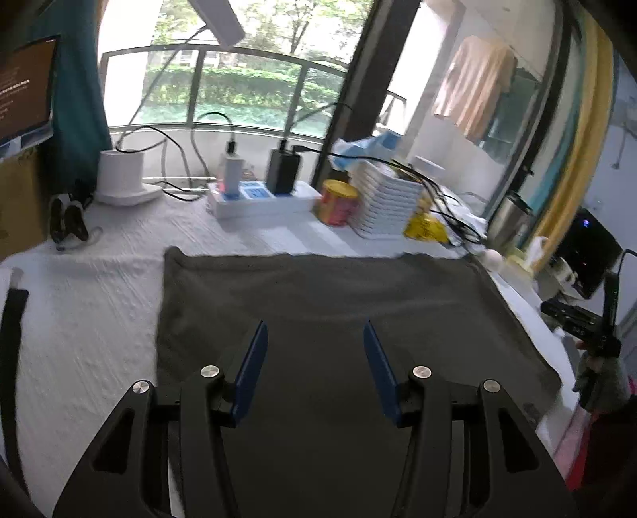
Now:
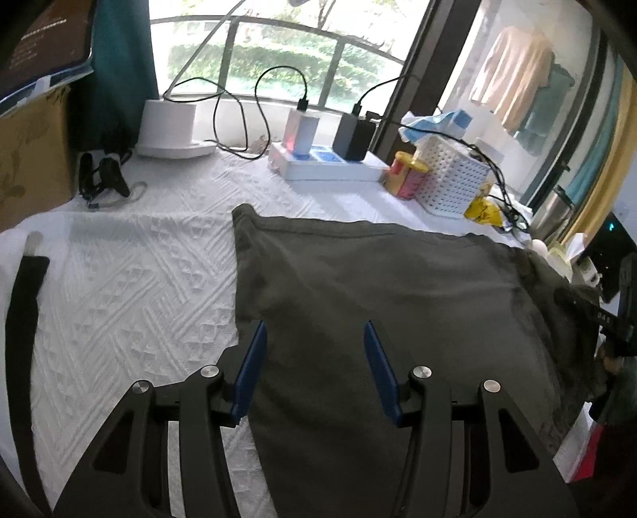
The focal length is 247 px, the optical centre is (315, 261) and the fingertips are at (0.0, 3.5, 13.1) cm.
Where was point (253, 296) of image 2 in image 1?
[170, 325]
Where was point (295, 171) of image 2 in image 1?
[225, 211]
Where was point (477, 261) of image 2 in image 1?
[411, 281]
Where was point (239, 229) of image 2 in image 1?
[165, 269]
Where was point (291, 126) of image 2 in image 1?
[222, 169]
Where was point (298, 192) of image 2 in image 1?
[226, 230]
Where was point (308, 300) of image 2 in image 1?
[212, 330]
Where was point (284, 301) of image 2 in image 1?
[193, 329]
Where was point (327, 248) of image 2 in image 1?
[239, 282]
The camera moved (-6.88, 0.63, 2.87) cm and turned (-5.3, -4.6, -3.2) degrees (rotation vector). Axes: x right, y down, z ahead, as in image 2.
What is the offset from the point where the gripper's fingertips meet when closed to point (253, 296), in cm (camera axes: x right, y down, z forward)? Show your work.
Match in image 1: (170, 325)
Lens distortion: too large to triangulate
Depth by eye: about 16.4 cm
Right of the camera: about -4.3 cm
Down from the camera: about 2.4 cm
From the fingertips = (right, down, depth) - fingertips = (-4.3, 2.4, 16.4) - (0.0, 3.5, 13.1) = (-4.3, -1.1, 3.3) cm
Is that point where the fingertips would close? no
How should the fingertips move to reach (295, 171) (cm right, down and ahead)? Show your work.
Match in image 1: (225, 211)
Lens distortion: too large to triangulate
Depth by eye: about 29.1 cm
Right of the camera: about -2.5 cm
Down from the camera: about -11.1 cm
From the fingertips = (right, down, depth) - fingertips = (-2.5, -11.1, 29.1) - (0.0, 3.5, 13.1) = (-2.5, -14.6, 16.0) cm
Is that point where the fingertips would close? no
